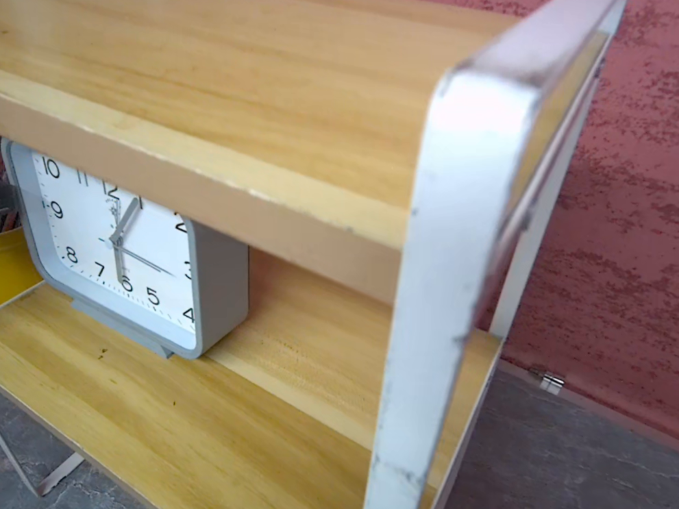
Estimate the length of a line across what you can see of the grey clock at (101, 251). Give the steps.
Physical size ≈ 15.7 cm
Edge pixels: (21, 214), (243, 318)
Size in the image = √((243 - 21)² + (318 - 214)²) = 245 px
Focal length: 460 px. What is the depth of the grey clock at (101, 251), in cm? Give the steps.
Depth = focal length × physical size / size in the image = 460 × 15.7 / 245 = 29.5 cm
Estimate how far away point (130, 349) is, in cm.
28.6
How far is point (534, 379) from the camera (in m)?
0.520
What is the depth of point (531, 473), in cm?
42.1
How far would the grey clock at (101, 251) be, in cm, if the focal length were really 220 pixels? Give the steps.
Depth = focal length × physical size / size in the image = 220 × 15.7 / 245 = 14.1 cm
